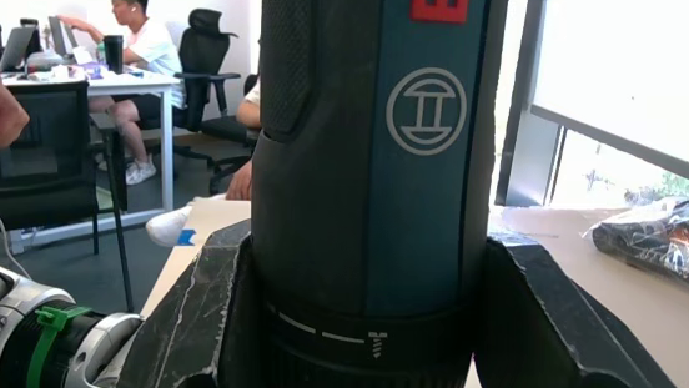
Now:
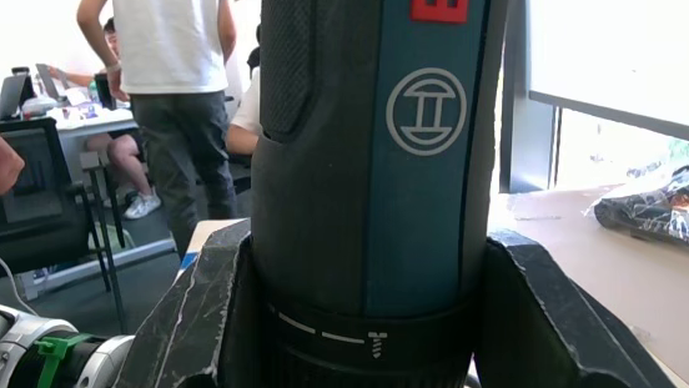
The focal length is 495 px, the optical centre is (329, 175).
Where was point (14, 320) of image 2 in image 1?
[13, 283]
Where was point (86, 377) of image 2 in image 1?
[83, 352]
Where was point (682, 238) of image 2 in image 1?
[676, 272]
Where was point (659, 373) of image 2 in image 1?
on the gripper
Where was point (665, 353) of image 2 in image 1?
hidden
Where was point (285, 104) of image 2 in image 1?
on the gripper
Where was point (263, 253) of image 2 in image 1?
on the gripper
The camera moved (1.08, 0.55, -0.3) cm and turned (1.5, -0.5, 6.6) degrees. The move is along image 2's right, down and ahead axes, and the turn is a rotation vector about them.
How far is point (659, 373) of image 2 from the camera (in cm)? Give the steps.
Same point in image 1: it moves with the camera, so can't triangulate
Estimated depth ≈ 5.9 cm
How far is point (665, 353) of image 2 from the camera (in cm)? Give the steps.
Same point in image 1: hidden, so can't triangulate
Estimated depth ≈ 36.0 cm
